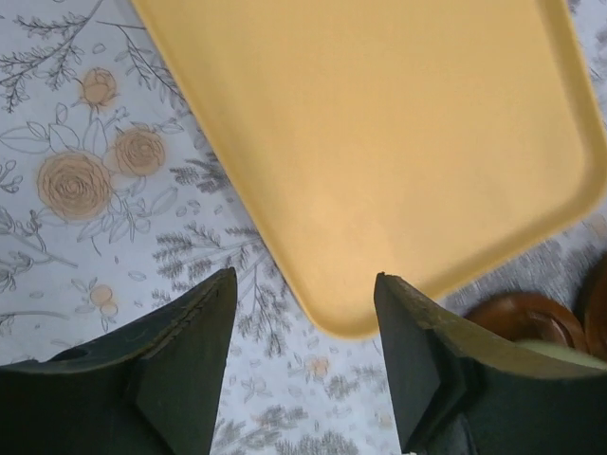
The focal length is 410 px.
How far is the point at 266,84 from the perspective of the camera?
233 millimetres

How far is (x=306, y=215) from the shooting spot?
248mm

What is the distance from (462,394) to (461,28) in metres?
0.237

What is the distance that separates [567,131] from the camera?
0.260 meters

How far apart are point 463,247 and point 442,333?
19.4cm

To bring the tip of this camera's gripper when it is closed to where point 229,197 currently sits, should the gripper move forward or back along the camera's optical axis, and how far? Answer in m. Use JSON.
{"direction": "forward", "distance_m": 0.094}

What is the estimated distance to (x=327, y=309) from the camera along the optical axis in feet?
0.848

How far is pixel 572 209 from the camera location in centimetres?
26.8

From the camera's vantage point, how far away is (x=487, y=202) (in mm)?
261

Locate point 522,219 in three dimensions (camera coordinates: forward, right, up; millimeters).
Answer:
(267, 146, 5)

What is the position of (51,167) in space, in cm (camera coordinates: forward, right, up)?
(22.7, -13.9, 3.3)

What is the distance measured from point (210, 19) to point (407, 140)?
5.19 inches

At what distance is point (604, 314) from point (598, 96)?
149mm

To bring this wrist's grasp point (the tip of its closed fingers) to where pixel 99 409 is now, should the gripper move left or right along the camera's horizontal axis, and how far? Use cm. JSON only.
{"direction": "left", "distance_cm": 2.9}

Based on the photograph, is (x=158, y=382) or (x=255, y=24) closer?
(x=158, y=382)

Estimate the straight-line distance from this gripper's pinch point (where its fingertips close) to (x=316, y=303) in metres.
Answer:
0.111

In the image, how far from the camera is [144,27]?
22.1 cm

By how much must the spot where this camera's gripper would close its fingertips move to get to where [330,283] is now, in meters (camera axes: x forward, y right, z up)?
(0.108, 0.016, -0.015)

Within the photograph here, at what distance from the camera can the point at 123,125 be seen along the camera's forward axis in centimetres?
22.8

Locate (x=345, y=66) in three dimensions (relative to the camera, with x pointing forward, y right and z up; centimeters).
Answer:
(23.6, 2.5, 9.3)

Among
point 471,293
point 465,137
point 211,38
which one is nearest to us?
point 211,38

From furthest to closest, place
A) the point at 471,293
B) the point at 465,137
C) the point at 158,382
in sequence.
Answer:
1. the point at 471,293
2. the point at 465,137
3. the point at 158,382

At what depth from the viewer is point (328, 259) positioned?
0.254 m

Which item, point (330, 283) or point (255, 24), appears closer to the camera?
point (255, 24)

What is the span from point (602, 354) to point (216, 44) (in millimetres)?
329

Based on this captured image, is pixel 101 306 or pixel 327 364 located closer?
pixel 101 306

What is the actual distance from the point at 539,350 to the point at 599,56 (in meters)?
0.196
